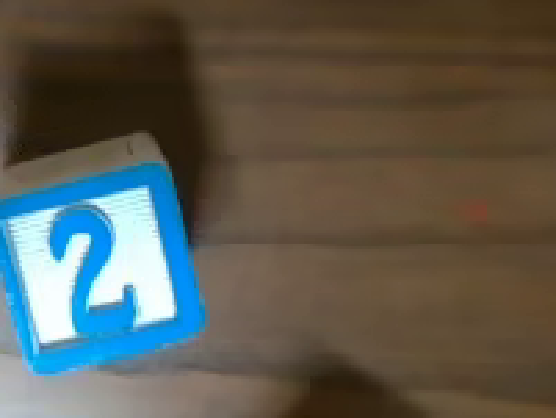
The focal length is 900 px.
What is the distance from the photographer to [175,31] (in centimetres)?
16.5

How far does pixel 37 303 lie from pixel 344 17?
0.257 ft

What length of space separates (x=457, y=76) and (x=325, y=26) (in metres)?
0.028

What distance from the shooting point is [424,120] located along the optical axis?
0.180m

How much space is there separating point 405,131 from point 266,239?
0.034 m

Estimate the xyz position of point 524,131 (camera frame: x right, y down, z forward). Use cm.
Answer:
(4.7, -1.5, 18.5)

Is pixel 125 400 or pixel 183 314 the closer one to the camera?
pixel 183 314

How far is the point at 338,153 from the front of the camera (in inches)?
6.99

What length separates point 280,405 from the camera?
0.187 m

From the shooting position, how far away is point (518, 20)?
0.180 metres

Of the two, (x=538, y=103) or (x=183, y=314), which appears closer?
(x=183, y=314)

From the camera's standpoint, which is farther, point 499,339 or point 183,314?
point 499,339

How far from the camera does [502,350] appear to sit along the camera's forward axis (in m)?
0.195

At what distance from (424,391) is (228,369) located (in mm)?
42

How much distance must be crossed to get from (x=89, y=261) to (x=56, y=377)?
0.046 m

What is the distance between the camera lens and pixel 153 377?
179 millimetres

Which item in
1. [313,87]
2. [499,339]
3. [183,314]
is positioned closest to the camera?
[183,314]

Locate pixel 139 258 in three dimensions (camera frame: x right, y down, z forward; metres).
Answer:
(-0.022, 0.008, 0.141)

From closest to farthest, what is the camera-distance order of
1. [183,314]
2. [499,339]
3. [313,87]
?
[183,314]
[313,87]
[499,339]

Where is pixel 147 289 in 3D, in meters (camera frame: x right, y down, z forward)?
(-0.021, 0.013, 0.142)

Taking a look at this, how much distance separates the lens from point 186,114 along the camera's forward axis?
0.169 metres

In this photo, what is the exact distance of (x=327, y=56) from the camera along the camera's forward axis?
0.173 metres
